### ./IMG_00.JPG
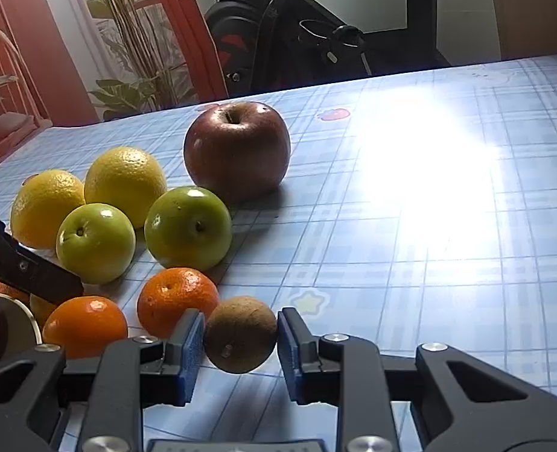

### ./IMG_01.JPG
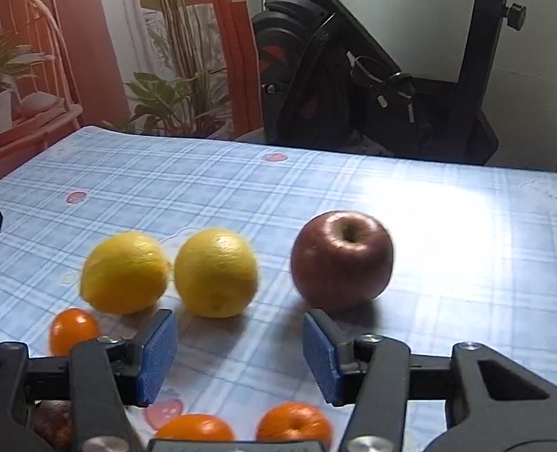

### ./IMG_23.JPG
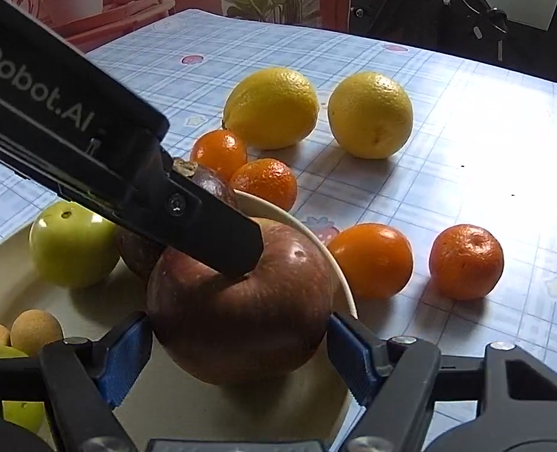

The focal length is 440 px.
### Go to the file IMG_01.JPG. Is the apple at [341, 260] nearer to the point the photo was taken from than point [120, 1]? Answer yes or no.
yes

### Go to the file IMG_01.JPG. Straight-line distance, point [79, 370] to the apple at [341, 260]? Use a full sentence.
The distance from point [79, 370] to the apple at [341, 260] is 19.2 centimeters.

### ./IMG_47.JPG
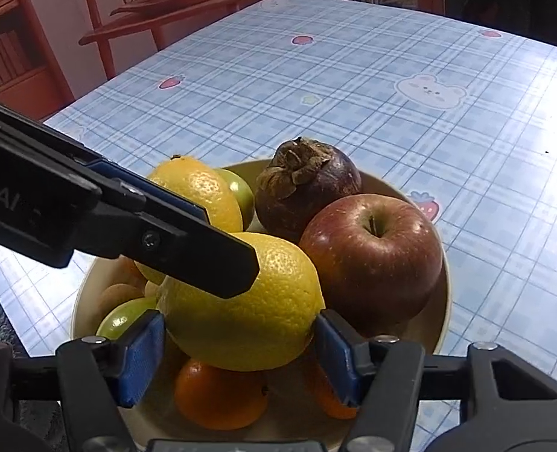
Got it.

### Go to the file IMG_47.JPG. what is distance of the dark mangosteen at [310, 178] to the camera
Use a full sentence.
The dark mangosteen at [310, 178] lies at roughly 22.2 centimeters from the camera.

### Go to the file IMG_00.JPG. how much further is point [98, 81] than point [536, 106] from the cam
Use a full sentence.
Compared with point [536, 106], point [98, 81] is farther from the lens by 71.8 centimeters.

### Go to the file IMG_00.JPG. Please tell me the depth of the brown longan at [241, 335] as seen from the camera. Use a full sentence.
The distance from the camera to the brown longan at [241, 335] is 13.1 centimeters.

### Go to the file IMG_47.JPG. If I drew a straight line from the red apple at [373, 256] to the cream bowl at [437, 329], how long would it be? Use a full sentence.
The distance separating the red apple at [373, 256] and the cream bowl at [437, 329] is roughly 4.6 centimeters.

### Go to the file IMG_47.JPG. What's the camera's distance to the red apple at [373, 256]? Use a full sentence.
The distance from the camera to the red apple at [373, 256] is 17.9 centimeters.

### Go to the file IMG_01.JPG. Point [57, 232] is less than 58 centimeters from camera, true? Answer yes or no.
yes

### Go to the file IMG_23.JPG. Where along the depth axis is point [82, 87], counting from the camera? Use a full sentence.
Looking through the camera, point [82, 87] is about 7.0 centimeters away.

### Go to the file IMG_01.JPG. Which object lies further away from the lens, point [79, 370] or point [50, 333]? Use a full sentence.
Of point [79, 370] and point [50, 333], the more distant from the viewpoint is point [50, 333].

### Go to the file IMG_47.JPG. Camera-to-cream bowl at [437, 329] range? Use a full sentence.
The depth of the cream bowl at [437, 329] is 18.7 centimeters.

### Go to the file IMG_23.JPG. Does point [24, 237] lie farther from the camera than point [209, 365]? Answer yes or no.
yes

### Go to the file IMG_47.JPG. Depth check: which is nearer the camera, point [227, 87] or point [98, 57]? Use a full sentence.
Depth-wise, of point [227, 87] and point [98, 57], the nearer is point [227, 87].

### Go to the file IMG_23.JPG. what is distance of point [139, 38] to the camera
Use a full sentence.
Seen from the camera, point [139, 38] lies at a depth of 55.8 centimeters.

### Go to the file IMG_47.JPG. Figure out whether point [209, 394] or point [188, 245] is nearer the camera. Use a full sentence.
Looking at point [188, 245] and point [209, 394], the camera sits closer to point [188, 245].

